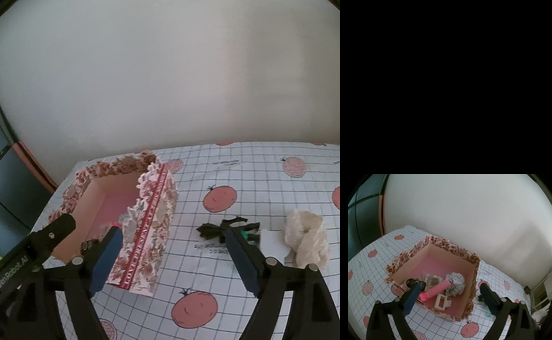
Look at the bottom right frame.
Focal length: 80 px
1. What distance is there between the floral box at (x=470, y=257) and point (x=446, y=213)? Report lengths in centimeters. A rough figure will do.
about 37 centimeters
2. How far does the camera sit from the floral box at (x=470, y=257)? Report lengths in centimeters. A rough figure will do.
about 30 centimeters
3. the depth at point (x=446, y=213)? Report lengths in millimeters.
about 470 millimeters
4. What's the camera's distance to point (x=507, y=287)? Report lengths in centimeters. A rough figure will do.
about 37 centimeters
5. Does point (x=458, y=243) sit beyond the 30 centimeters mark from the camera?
yes
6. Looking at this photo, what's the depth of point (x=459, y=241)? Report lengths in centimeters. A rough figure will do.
about 55 centimeters
